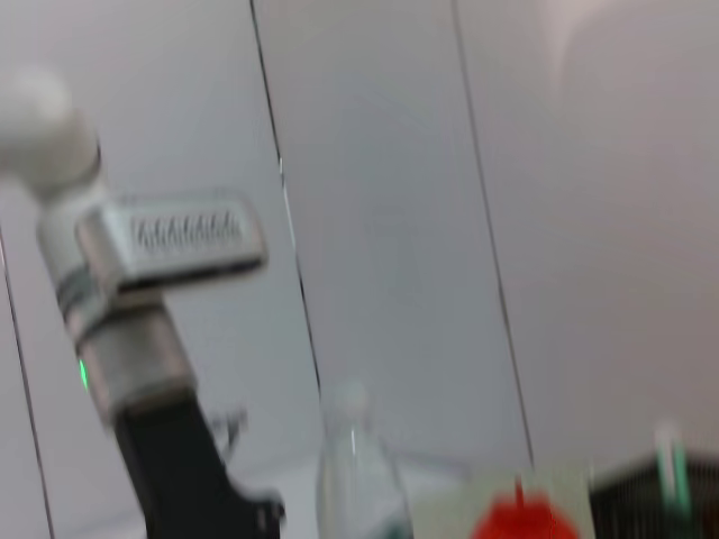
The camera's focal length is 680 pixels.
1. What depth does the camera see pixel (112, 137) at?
~0.905 m
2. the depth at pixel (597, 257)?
~0.661 m
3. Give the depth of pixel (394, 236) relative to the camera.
~0.888 m
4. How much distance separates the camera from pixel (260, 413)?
~1.011 m
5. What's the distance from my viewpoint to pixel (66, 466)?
~0.856 m
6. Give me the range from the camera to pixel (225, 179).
~0.992 m
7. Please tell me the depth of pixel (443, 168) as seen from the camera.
~0.800 m
